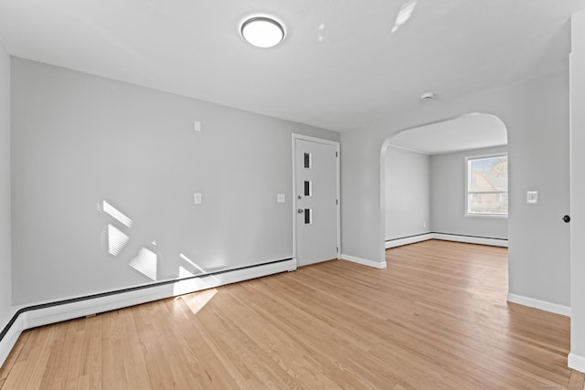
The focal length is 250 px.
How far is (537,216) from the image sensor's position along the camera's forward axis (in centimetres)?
259

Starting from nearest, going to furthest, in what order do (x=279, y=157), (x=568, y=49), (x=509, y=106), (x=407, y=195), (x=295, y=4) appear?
(x=295, y=4)
(x=568, y=49)
(x=509, y=106)
(x=279, y=157)
(x=407, y=195)

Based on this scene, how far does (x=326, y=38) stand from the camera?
1.97 m

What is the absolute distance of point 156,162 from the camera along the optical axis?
2.87m

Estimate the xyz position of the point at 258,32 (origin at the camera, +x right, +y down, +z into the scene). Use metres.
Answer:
(-0.25, -1.18, 1.83)

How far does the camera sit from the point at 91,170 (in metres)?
2.50

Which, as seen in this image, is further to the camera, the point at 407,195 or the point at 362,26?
the point at 407,195

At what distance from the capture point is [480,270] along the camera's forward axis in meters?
3.94

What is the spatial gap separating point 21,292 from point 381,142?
4606 mm

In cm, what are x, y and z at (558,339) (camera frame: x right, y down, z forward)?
(214, 116, 202)

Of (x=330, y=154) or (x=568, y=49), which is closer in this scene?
(x=568, y=49)

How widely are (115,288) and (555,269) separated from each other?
4456 millimetres

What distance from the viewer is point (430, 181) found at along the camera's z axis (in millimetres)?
7207

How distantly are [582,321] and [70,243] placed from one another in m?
4.14

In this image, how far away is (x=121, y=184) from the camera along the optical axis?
2648 millimetres

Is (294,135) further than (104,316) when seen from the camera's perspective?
Yes

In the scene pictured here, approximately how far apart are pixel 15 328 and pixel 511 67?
495cm

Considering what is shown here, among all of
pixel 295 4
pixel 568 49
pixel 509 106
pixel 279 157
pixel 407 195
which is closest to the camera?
pixel 295 4

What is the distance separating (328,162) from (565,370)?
11.8 ft

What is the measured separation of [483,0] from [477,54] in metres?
0.74

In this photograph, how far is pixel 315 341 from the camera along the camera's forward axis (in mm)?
2025

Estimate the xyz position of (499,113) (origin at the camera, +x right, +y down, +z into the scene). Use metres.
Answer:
(2.36, -0.93, 2.85)

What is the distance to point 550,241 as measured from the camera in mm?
2510
